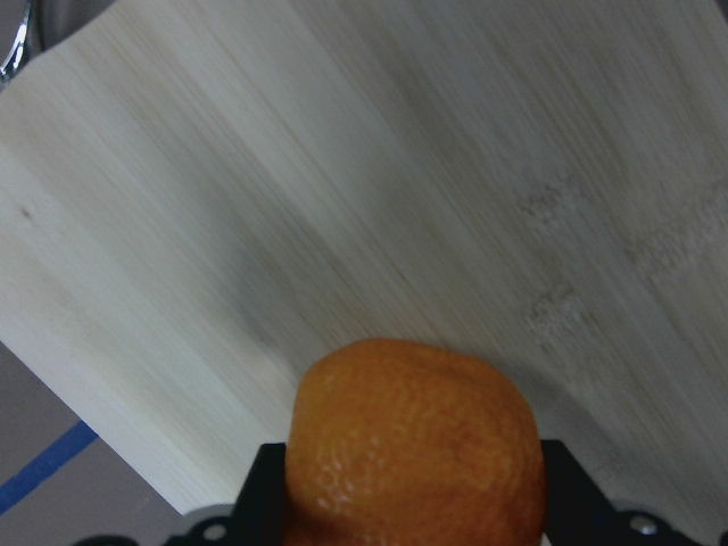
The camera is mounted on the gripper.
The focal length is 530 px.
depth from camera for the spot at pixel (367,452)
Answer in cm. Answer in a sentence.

The depth of the spot at pixel (367,452) is 12.6 cm.

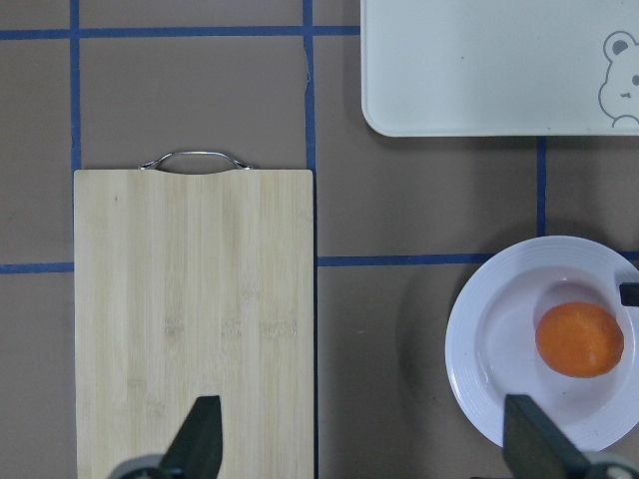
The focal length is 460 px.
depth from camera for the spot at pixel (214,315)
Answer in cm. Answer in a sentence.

The depth of the spot at pixel (214,315) is 46.9 cm.

